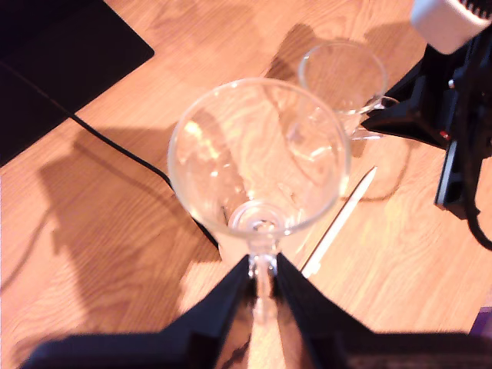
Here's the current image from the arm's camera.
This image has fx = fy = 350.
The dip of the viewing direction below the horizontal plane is 72 degrees.
